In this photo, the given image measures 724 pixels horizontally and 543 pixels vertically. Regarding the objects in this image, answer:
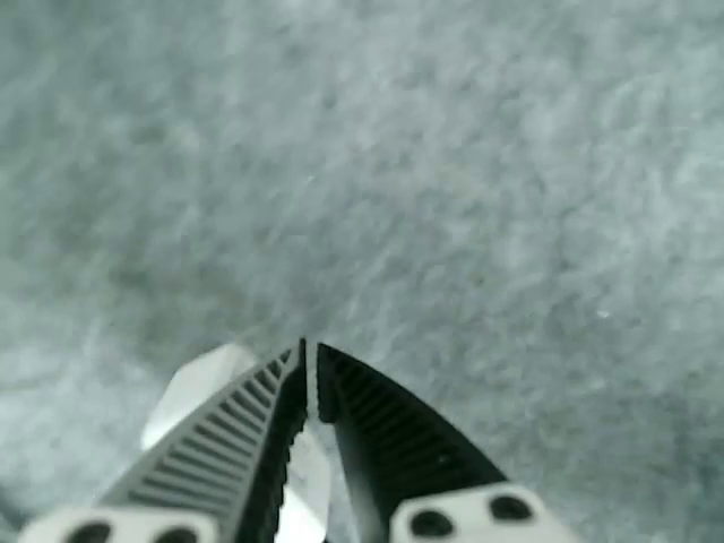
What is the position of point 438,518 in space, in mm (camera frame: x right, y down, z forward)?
(12, 35, 73)

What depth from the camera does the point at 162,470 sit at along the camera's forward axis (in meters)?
0.09

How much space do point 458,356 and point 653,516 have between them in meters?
0.12

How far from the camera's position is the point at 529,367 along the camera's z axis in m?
0.15

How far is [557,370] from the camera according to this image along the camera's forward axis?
155 mm

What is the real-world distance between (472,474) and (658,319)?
0.10m

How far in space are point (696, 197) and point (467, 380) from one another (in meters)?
0.08

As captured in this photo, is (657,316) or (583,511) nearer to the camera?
(657,316)

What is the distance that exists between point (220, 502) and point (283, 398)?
0.03 metres

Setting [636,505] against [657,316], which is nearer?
[657,316]

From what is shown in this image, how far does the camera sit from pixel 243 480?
0.273 ft

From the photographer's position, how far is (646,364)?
0.514 feet

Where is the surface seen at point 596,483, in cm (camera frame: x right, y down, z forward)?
(8.8, 7.7, 18.4)

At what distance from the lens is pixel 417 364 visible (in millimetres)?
149

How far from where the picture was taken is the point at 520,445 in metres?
0.17

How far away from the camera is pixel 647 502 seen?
0.632ft

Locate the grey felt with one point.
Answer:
(509, 169)

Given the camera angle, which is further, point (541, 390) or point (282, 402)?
point (541, 390)
